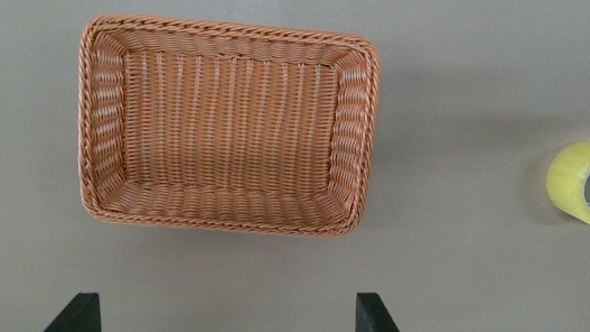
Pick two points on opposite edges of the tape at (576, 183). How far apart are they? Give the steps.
Real size ≈ 10.3 cm
Edge pixels: (578, 141), (578, 219)
Size in pixels = 219 - 141 = 78 px
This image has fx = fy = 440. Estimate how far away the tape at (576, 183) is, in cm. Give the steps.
Distance from the camera = focal length × real size / size in pixels = 440 × 10.3 / 78 = 58.1 cm
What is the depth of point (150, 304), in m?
0.605
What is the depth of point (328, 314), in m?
0.617
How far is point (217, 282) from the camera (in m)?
0.603
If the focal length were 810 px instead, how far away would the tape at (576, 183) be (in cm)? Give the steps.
Distance from the camera = focal length × real size / size in pixels = 810 × 10.3 / 78 = 107.0 cm
